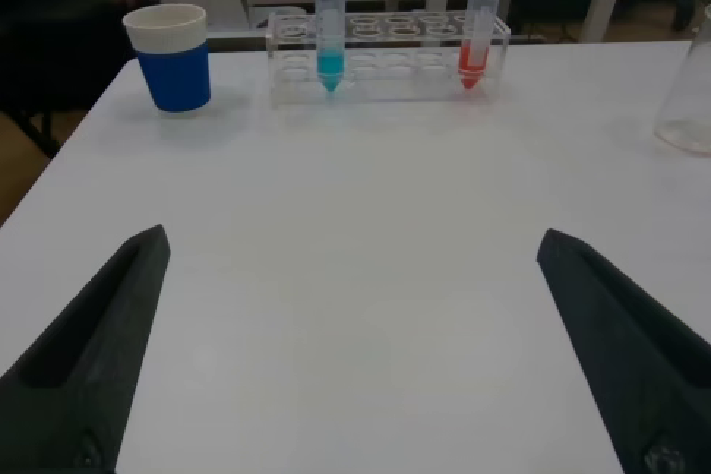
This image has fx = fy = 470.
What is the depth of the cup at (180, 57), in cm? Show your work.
Real size ≈ 6.2 cm
Endpoints: (140, 60), (207, 56)
Size in pixels = √((207 − 140)² + (60 − 56)²) = 67 px
Depth = focal length × real size ÷ size in pixels = 470 × 6.2 ÷ 67 = 43.5 cm
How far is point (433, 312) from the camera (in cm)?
29.1
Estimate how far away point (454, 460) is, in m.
0.225
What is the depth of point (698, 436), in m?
0.082
